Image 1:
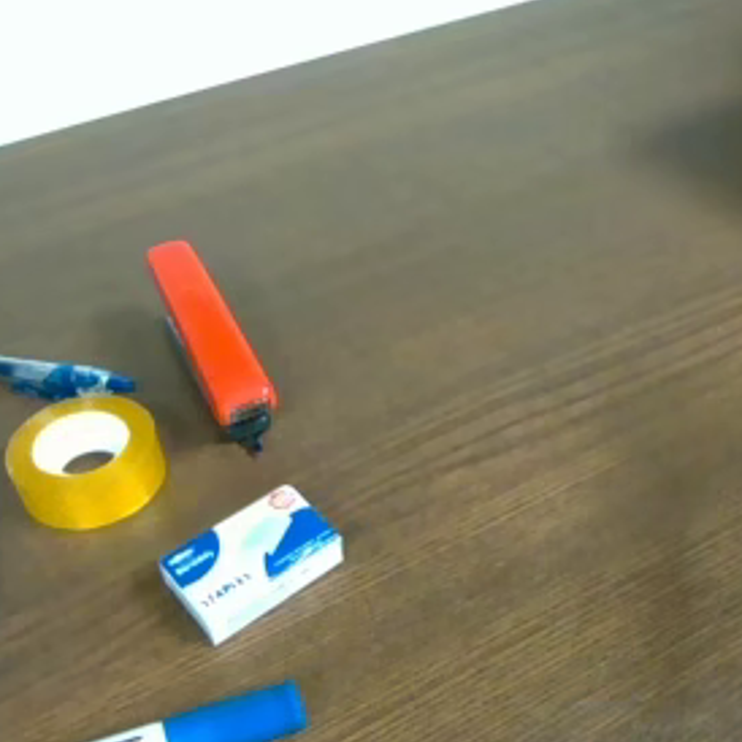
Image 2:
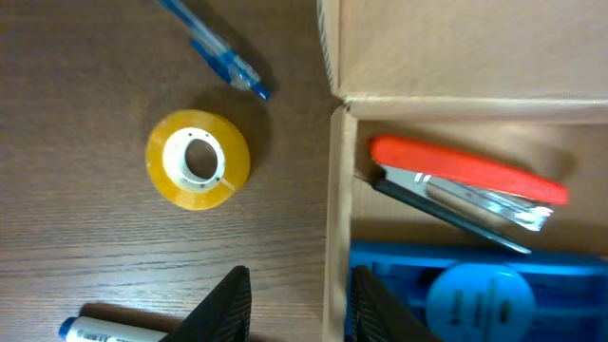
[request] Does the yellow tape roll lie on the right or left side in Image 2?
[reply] left
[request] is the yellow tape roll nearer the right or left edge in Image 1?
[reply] left
